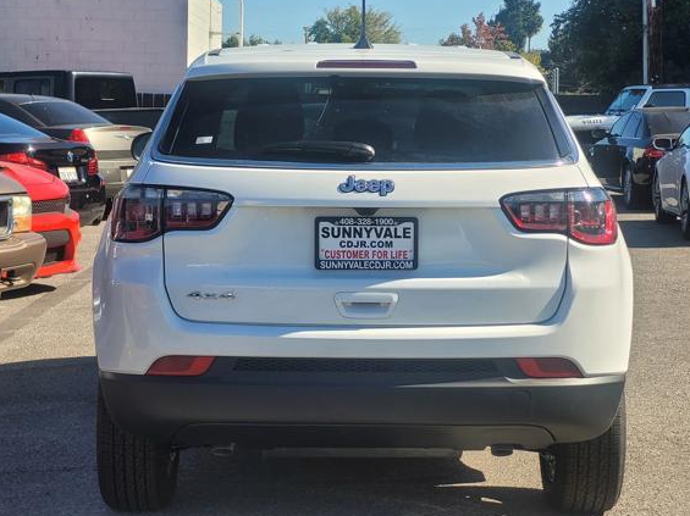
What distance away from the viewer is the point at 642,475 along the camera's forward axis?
5.16 m

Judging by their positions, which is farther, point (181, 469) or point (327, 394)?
point (181, 469)

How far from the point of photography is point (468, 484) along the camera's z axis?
16.4 feet

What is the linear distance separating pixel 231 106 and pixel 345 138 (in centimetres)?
43

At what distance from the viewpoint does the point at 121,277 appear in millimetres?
3987

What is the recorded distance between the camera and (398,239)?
391 centimetres

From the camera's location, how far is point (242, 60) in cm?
428

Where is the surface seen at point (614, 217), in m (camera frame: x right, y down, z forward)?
(0.91, -0.14, 4.05)

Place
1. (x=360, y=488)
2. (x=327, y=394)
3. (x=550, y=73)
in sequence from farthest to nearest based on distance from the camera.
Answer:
1. (x=550, y=73)
2. (x=360, y=488)
3. (x=327, y=394)

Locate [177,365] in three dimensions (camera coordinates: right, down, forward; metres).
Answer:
(-0.54, 0.35, 3.91)

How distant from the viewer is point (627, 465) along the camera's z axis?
17.4 feet

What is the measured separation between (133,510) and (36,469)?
0.80 m

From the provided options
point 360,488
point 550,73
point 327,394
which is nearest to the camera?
point 327,394

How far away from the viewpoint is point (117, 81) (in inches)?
910

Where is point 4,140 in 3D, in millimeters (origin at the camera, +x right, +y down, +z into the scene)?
(-3071, -1057, 10871)

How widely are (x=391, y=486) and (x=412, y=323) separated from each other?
1.33 metres

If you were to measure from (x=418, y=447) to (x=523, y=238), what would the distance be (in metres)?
0.78

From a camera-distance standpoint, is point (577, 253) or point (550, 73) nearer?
point (577, 253)

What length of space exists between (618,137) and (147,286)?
14977 mm

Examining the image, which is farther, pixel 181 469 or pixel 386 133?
pixel 181 469

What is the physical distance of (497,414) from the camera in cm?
388

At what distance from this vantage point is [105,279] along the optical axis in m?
4.08

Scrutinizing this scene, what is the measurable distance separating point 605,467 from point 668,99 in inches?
787
